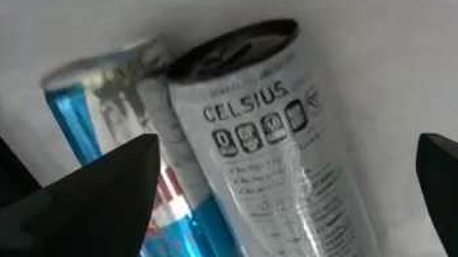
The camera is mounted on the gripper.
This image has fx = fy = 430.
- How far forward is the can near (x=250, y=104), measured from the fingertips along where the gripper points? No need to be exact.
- approximately 3 centimetres
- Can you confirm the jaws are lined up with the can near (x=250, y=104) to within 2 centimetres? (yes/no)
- yes
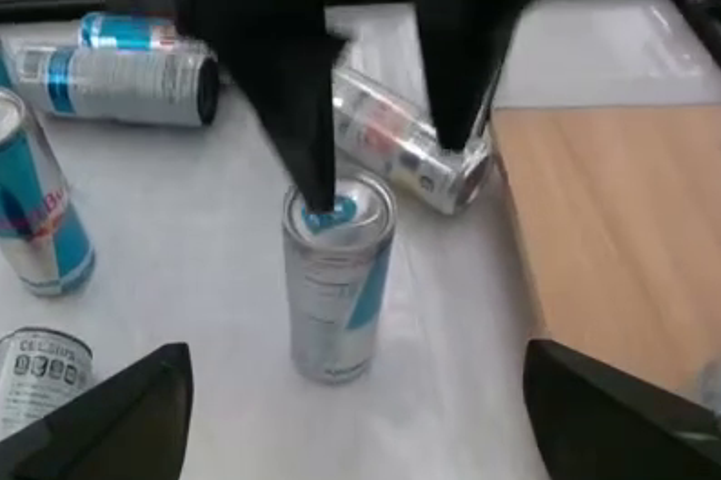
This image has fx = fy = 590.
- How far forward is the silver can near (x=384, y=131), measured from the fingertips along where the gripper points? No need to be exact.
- approximately 33 centimetres
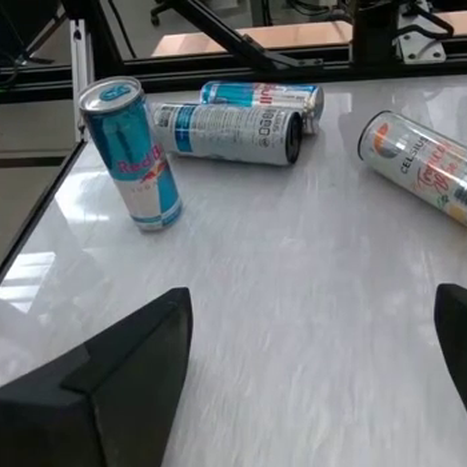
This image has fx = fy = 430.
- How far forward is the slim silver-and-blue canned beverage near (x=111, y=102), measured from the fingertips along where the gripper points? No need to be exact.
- approximately 25 centimetres
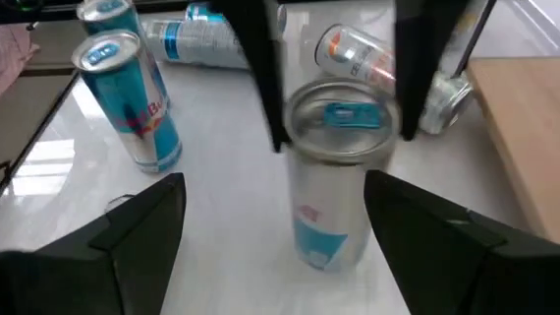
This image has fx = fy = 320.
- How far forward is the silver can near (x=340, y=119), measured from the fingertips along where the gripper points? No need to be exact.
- approximately 4 centimetres
